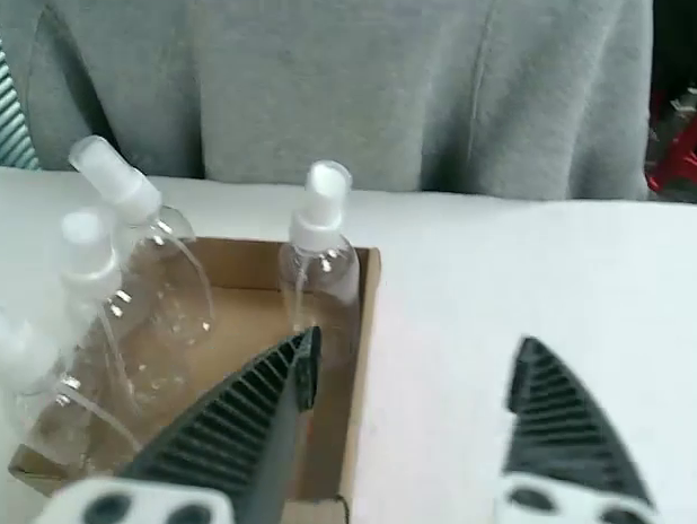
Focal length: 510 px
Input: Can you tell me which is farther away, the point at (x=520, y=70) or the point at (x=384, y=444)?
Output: Farther: the point at (x=520, y=70)
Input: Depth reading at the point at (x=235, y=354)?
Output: About 32.8 cm from the camera.
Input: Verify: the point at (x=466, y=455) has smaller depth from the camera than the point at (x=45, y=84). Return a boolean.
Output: true
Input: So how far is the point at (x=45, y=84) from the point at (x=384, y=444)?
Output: Approximately 40.0 cm.
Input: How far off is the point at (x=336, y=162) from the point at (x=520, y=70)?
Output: 15.0 cm or so.
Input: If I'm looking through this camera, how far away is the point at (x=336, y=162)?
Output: 40.8 cm.
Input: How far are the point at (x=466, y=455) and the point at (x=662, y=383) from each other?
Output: Somewhere around 13.4 cm.
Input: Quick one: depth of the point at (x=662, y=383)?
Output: The camera is 30.8 cm from the point at (x=662, y=383).
